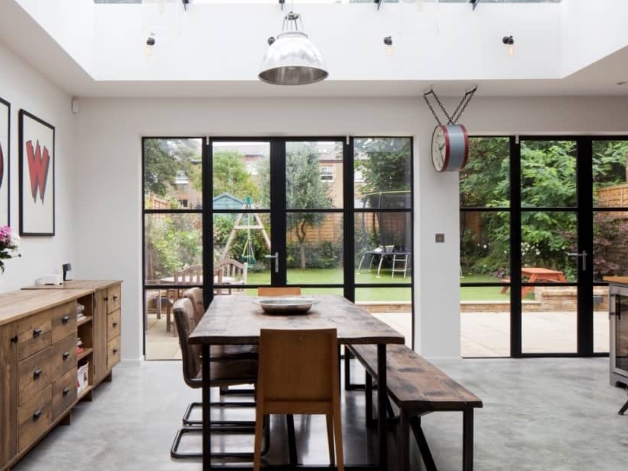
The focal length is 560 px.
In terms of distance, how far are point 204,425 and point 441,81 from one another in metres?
3.79

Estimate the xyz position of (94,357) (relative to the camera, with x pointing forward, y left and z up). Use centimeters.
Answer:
(451, 177, -98)

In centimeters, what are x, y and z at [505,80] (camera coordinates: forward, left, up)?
(525, -182, 147)

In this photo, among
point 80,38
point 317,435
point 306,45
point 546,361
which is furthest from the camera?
point 546,361

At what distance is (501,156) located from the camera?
611 cm

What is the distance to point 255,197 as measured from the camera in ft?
19.7

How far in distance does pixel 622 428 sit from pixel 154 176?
15.8 ft

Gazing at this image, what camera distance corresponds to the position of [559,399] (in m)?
4.58

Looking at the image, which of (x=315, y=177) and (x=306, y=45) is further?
(x=315, y=177)

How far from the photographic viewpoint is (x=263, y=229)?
6.02 meters

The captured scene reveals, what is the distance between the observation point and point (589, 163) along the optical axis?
6.09 meters

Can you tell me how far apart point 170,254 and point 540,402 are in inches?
151

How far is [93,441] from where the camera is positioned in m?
3.67

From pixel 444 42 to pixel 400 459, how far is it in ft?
12.4

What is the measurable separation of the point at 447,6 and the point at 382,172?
179 centimetres

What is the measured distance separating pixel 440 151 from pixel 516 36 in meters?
1.26

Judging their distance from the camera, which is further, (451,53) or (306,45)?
(451,53)

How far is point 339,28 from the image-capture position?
5195 millimetres

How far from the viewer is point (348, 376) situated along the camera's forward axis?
4824 millimetres

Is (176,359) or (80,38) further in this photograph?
(176,359)

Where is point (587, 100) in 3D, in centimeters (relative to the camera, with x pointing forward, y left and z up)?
(593, -292, 144)

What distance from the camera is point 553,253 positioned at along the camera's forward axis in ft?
20.0

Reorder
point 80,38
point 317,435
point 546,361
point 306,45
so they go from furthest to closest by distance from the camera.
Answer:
point 546,361 > point 80,38 > point 317,435 > point 306,45
